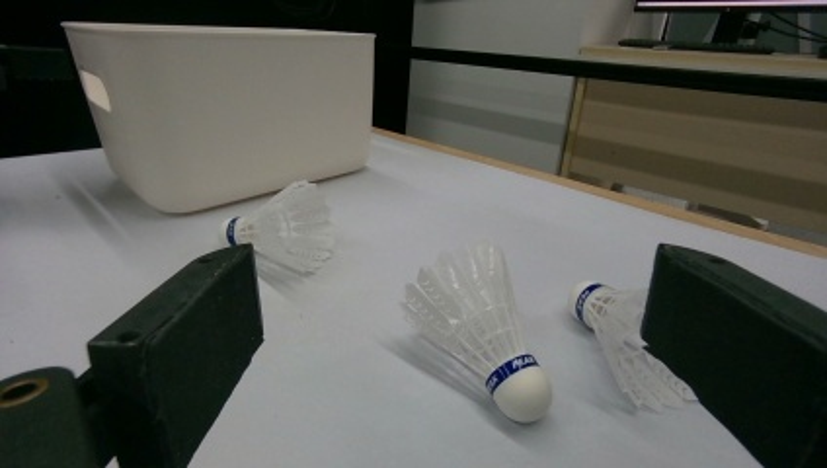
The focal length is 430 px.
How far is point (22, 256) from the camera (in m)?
0.297
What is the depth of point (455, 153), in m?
0.655
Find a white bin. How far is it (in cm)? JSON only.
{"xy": [231, 106], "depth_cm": 35.4}
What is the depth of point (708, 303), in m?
0.076
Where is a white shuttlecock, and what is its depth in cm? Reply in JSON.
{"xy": [607, 309], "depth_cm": 21.5}
